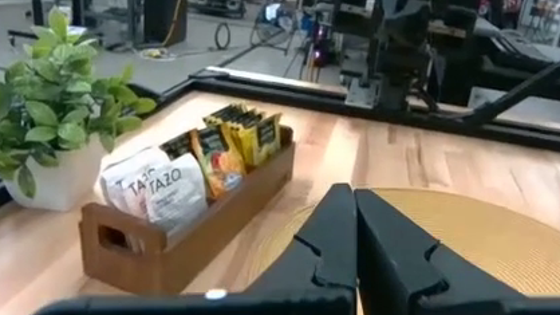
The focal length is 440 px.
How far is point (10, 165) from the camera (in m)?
0.39
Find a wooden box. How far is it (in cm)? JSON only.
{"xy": [156, 271], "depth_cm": 33.9}
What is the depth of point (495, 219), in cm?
53.0
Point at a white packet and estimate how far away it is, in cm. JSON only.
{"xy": [176, 204], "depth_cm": 37.1}
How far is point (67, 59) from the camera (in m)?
0.41
